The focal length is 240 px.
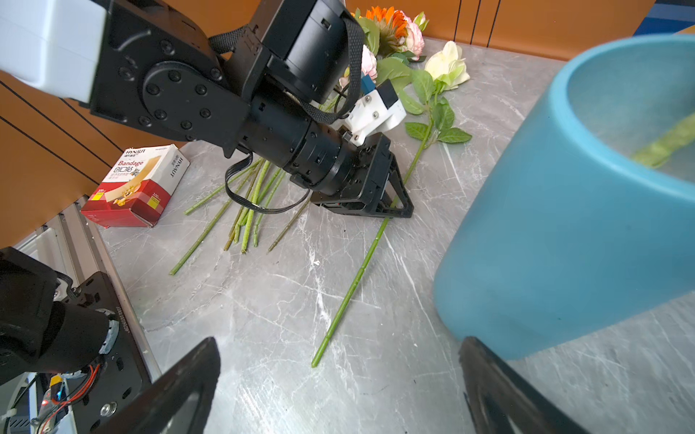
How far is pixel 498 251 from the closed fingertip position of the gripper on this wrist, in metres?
0.09

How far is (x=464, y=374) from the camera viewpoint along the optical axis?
0.305 feet

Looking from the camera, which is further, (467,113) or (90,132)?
(90,132)

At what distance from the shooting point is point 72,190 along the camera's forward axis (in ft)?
1.52

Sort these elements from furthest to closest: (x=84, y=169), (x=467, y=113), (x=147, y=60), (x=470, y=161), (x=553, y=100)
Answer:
(x=84, y=169), (x=467, y=113), (x=470, y=161), (x=147, y=60), (x=553, y=100)

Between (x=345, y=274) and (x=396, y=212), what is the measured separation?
0.09 metres

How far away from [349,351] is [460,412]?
0.343 feet

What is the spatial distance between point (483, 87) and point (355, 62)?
0.36 metres

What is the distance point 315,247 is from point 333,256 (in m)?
0.03

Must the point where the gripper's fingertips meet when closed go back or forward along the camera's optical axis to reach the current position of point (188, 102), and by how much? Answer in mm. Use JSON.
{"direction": "forward", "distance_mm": 49}

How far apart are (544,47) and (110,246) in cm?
82.4

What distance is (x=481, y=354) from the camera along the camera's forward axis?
0.08 metres

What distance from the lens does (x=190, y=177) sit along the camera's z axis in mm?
444

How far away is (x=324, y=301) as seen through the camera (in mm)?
279

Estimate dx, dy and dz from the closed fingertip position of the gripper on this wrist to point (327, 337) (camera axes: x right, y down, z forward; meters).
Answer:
(-0.011, 0.074, 0.160)

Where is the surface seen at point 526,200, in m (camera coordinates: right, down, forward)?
(0.073, -0.003, 0.095)

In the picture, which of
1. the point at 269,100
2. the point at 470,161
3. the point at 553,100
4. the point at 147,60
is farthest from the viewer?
the point at 470,161

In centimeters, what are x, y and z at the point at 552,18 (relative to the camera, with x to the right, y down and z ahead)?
(37.0, -30.9, 42.2)

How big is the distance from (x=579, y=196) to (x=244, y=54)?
19.3cm

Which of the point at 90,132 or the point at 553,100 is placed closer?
the point at 553,100

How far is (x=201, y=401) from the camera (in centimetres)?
8.3

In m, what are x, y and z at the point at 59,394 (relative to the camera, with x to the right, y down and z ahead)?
(-0.311, 0.194, 0.272)

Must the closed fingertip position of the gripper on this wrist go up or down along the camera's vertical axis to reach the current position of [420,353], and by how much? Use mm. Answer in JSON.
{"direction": "down", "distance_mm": 80}

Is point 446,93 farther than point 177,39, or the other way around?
point 446,93

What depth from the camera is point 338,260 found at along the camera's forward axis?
0.30 m

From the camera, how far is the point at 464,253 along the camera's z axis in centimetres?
15.5

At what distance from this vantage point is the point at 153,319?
12.14 inches
